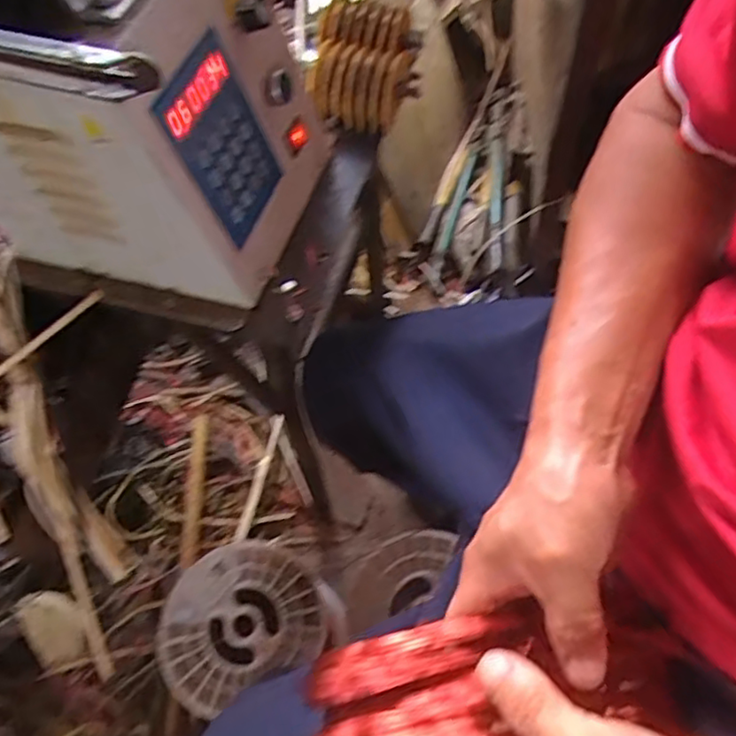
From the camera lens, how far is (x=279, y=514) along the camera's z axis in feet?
3.333

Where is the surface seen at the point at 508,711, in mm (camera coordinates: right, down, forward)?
(62, 152, 283)

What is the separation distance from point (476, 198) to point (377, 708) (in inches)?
43.48

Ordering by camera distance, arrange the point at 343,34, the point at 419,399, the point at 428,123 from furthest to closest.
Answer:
the point at 428,123, the point at 343,34, the point at 419,399

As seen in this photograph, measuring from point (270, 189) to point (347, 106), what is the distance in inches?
5.80

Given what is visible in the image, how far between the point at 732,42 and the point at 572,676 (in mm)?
312

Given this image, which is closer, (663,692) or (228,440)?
(663,692)

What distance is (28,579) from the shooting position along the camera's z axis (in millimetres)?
956

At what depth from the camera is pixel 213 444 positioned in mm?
1061

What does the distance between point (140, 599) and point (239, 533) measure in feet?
0.540

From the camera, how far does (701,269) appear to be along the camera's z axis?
369 millimetres

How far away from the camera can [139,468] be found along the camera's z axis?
1.025 metres

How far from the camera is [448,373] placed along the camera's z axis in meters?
0.562

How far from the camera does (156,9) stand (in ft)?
1.351

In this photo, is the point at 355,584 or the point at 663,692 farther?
the point at 355,584

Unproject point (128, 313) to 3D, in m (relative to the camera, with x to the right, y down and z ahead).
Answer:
(-0.224, -0.051, 0.590)

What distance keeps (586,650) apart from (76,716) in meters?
0.811

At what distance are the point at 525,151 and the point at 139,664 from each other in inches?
40.96

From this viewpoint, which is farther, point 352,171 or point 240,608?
point 240,608

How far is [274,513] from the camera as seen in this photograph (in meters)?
1.014

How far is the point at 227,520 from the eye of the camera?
101.2cm

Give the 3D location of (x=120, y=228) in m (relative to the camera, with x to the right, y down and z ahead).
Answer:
(-0.203, -0.115, 0.518)

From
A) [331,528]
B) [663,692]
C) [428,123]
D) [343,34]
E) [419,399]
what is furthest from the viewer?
[428,123]
